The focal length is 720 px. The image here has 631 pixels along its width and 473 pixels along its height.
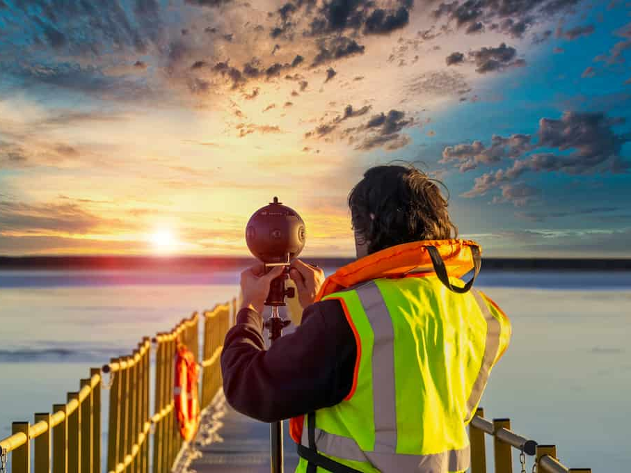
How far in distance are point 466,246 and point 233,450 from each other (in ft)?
20.6

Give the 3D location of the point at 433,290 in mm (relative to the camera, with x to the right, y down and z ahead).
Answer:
(293, 134, 1788)

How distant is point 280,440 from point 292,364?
87cm

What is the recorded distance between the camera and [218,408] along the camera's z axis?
985 centimetres

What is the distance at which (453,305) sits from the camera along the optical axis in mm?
1836

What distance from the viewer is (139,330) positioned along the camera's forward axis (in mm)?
27792

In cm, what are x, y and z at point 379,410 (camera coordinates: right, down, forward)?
(16, 42, 175)

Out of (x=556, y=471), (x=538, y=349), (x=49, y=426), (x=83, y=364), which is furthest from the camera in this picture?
(x=538, y=349)

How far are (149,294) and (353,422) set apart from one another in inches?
2117

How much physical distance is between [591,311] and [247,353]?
40.4 meters

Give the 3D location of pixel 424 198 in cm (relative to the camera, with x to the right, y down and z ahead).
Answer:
(28, -10, 188)

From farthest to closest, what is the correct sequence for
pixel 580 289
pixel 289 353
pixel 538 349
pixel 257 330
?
pixel 580 289 > pixel 538 349 > pixel 257 330 > pixel 289 353

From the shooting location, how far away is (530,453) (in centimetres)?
262

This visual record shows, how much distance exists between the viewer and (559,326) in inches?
1225

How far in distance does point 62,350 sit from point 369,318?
73.3 feet

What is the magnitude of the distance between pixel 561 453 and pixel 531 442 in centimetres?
1073

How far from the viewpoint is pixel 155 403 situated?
21.3ft

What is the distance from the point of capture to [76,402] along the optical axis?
11.8ft

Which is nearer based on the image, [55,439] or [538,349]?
[55,439]

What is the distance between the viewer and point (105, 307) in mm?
39838

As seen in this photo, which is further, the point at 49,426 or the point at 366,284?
the point at 49,426

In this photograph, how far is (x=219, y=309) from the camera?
11.7 m
